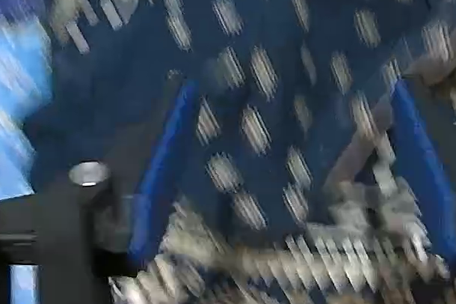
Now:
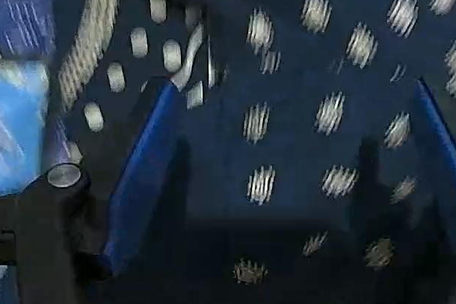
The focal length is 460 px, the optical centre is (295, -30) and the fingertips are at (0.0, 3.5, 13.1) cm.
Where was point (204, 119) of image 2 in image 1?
[145, 16]
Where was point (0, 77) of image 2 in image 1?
[12, 37]
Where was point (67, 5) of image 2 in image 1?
out of view
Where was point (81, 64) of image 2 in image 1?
[66, 13]
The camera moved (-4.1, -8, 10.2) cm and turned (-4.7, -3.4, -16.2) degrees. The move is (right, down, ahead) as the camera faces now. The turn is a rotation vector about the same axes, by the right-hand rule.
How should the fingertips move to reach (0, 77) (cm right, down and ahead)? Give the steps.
Same point in image 1: (12, 37)
Lens distortion: too large to triangulate
Estimated depth ≈ 18.1 cm
Right of the camera ≈ -14.0 cm
Down from the camera ≈ 5.0 cm
From the fingertips = (right, down, depth) - fingertips = (-14.0, 5.0, 18.1) - (0.0, 3.5, 13.1) = (-14.0, 1.5, 5.0) cm
Would closing now pinch that exact spot? no
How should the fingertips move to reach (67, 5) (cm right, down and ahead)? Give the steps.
Same point in image 1: out of view, so can't triangulate
Estimated depth ≈ 19.4 cm
Right of the camera ≈ -10.6 cm
Down from the camera ≈ 1.6 cm
From the fingertips = (right, down, depth) - fingertips = (-10.6, 1.6, 19.4) - (0.0, 3.5, 13.1) = (-10.6, -1.9, 6.3) cm
Would closing now pinch that exact spot? no
